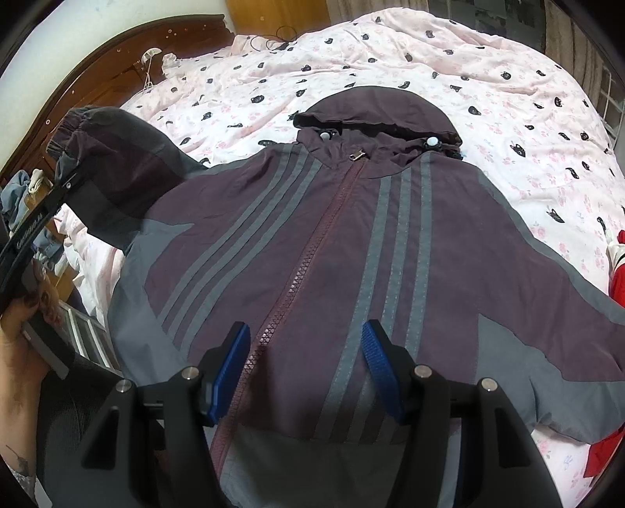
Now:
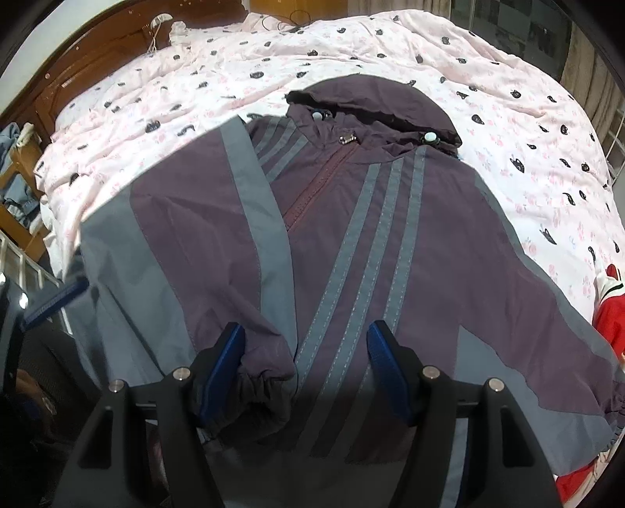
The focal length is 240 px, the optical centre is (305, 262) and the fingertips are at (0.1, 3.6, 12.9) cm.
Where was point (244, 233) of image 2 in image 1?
[280, 257]
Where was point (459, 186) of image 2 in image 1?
[464, 186]
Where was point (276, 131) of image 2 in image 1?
[291, 158]
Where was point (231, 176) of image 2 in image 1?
[258, 206]
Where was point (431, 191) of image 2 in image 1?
[440, 195]
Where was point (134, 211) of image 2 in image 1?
[167, 243]
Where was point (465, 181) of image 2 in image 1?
[469, 181]
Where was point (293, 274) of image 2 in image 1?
[328, 288]
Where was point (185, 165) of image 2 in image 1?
[210, 197]
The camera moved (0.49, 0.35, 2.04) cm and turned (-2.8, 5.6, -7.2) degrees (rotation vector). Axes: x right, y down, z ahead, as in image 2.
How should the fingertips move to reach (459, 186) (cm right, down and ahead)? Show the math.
In image 1: (464, 186)
Lens distortion: too large to triangulate
Estimated depth ≈ 15.7 cm
Right of the camera ≈ 12.4 cm
Down from the camera ≈ -6.1 cm
From the fingertips = (right, down, depth) − fingertips = (12.4, -6.1, 15.7) − (0.1, 3.6, 12.9) = (12.3, -9.7, 2.8) cm
Would closing now pinch that exact spot? no
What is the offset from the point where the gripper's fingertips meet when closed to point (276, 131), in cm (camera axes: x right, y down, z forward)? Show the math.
In image 1: (291, 158)
Lens distortion: too large to triangulate
Estimated depth ≈ 20.5 cm
Right of the camera ≈ -2.8 cm
Down from the camera ≈ -12.5 cm
From the fingertips = (right, down, depth) − fingertips = (-2.8, -12.5, 20.5) − (0.1, 3.6, 12.9) = (-2.9, -16.1, 7.6) cm
Would closing now pinch that exact spot? no
